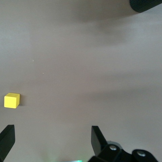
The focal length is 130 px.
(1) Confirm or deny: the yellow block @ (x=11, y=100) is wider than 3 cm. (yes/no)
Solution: Yes.
